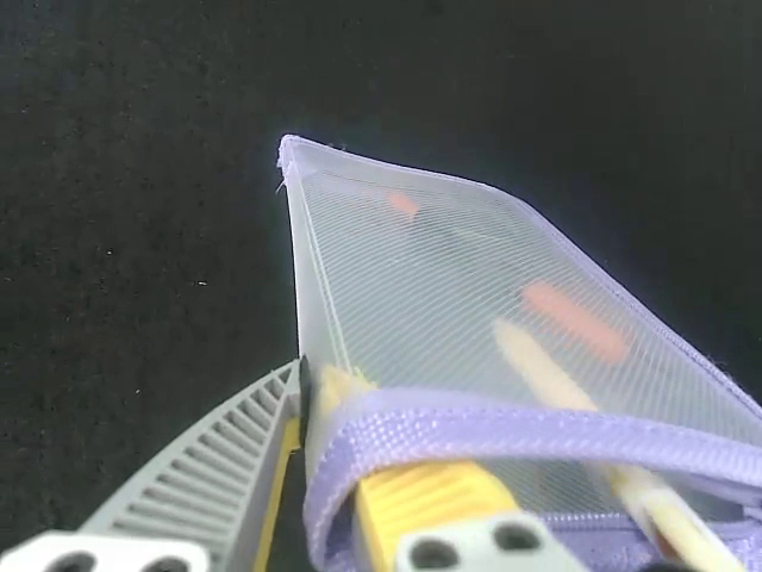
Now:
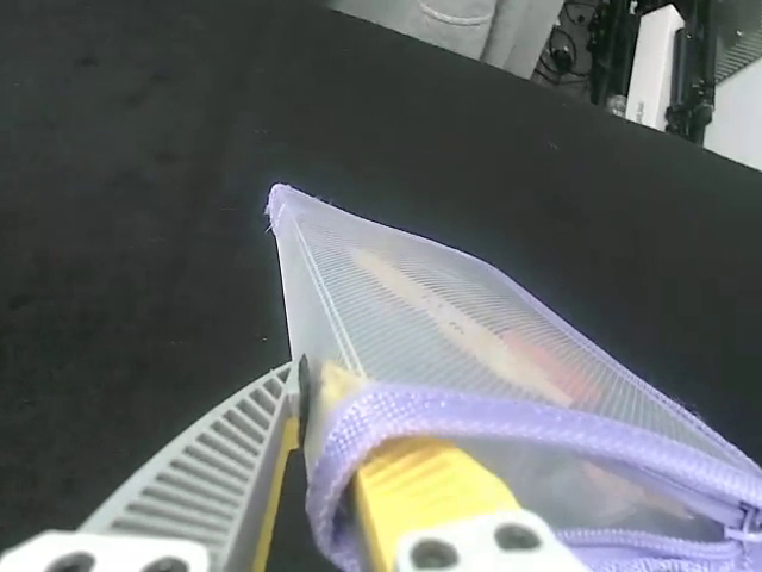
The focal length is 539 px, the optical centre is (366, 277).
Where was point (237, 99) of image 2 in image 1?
out of view
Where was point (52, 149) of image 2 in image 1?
out of view
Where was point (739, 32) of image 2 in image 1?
out of view
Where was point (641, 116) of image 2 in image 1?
out of view
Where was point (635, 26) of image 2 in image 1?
out of view
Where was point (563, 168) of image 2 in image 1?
out of view
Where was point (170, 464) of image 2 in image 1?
on the gripper
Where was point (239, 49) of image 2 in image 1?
out of view
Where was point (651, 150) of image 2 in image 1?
out of view
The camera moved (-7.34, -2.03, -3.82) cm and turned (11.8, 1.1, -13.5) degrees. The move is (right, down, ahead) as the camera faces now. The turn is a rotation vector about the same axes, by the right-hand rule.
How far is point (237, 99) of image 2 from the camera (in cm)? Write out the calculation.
In image 1: out of view, so can't triangulate
Estimated depth ≈ 31.9 cm
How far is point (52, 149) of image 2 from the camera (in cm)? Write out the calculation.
In image 1: out of view, so can't triangulate
Estimated depth ≈ 29.3 cm
